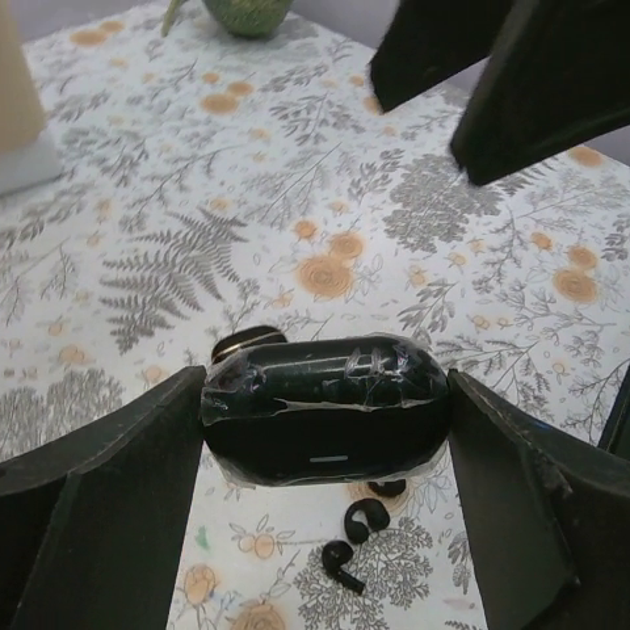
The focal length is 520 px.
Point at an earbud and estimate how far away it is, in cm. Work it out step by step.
Pixel: (337, 551)
Edge pixels: (332, 541), (347, 588)
Apparent span = √((347 - 332)² + (588 - 541)²) = 49 px
Real span ≈ 2.6 cm
Depth = focal length × real span / apparent span = 520 × 2.6 / 49 = 27.6 cm
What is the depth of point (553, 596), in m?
0.08
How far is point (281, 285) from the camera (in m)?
0.41
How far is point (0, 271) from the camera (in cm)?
38.2
